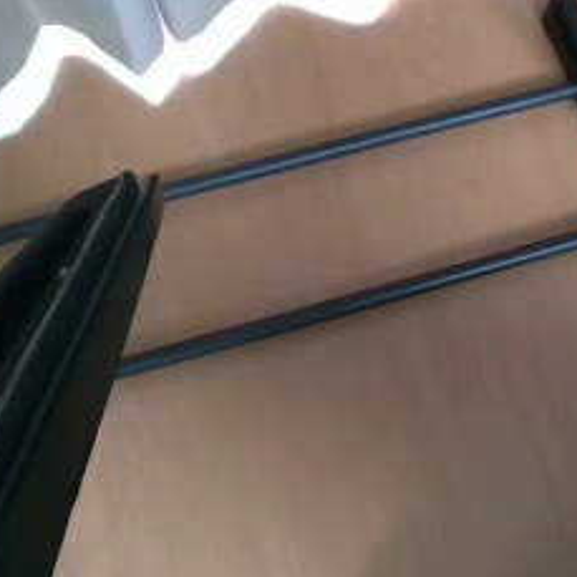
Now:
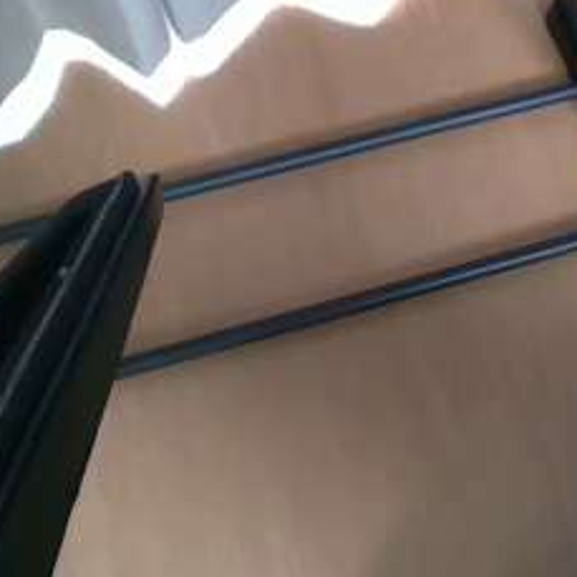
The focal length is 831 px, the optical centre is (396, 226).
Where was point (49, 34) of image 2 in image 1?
[44, 29]
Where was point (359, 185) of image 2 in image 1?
[356, 184]
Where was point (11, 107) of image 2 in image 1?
[6, 99]
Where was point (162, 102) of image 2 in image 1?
[156, 100]
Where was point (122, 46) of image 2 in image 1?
[115, 44]
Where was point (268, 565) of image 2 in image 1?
[265, 565]
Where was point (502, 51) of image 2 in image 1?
[499, 51]
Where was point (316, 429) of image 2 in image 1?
[313, 429]
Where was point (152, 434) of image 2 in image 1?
[149, 434]
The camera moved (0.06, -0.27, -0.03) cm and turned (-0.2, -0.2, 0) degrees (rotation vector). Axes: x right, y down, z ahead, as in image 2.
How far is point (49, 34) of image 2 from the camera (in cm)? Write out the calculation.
Match in image 1: (44, 29)
Lens distortion: small
With the camera's turn undone = (44, 29) rotated by (0.2, 0.2, 0) degrees = (47, 26)
Disparity in y = 26 - 34 = -8 px, too small to triangulate
Depth ~ 87.3 cm
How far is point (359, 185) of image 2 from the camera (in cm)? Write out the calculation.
Match in image 1: (356, 184)
Lens distortion: small
With the camera's turn undone = (356, 184) rotated by (0.2, 0.2, 0) degrees = (359, 181)
Disparity in y = 181 - 185 = -4 px, too small to triangulate
Depth ~ 86.3 cm
